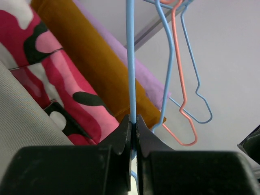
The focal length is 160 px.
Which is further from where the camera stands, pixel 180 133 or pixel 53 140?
pixel 180 133

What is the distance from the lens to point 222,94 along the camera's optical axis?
56.5 cm

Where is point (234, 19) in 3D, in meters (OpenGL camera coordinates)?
(0.294, 0.226, -0.451)

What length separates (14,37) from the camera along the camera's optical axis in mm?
164

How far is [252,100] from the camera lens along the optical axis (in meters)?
0.545

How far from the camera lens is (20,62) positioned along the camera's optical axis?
17.3 centimetres

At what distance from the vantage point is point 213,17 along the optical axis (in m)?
0.464

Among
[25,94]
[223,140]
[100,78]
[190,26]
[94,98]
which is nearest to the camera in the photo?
[25,94]

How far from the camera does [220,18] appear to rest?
460 mm

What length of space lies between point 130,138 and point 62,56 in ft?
0.454

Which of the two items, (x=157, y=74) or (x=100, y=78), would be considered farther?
(x=157, y=74)

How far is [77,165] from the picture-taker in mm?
32

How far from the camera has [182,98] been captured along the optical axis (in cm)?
62.5

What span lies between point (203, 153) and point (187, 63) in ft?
1.855

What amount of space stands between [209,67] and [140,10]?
29.0 cm

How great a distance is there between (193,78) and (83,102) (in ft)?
1.566

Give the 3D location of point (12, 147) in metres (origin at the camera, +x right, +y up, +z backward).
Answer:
(-0.099, -0.041, -0.129)
